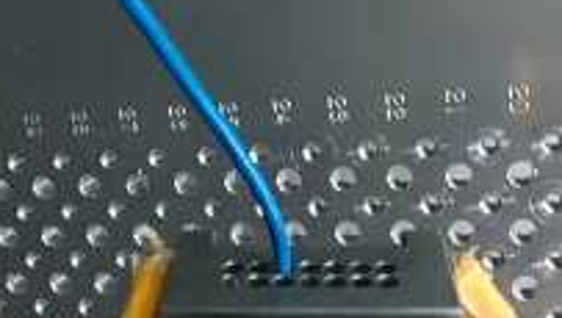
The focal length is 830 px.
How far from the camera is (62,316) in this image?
0.339 metres

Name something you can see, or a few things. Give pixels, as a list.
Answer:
- blue cable (173, 62)

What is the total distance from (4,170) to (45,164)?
0.019 metres

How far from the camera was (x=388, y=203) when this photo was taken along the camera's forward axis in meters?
0.289

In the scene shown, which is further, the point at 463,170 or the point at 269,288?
the point at 463,170

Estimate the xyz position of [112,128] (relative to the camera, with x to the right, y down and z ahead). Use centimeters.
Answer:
(-6.3, -1.1, 31.2)

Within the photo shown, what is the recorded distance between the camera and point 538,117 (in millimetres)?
267

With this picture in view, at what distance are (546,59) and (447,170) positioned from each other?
0.048m

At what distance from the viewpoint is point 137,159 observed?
31.2 cm

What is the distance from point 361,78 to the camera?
281 mm

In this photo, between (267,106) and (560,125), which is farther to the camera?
(267,106)

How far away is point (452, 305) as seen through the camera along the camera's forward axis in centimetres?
10.8

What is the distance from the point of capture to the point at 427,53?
0.894ft

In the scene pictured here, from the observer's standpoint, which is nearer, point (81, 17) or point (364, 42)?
point (364, 42)

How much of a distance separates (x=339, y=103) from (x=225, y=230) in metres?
0.066

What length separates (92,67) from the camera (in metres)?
0.308

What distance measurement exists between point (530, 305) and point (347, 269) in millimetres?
188

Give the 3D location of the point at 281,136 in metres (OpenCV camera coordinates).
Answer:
(0.000, -0.008, 0.294)
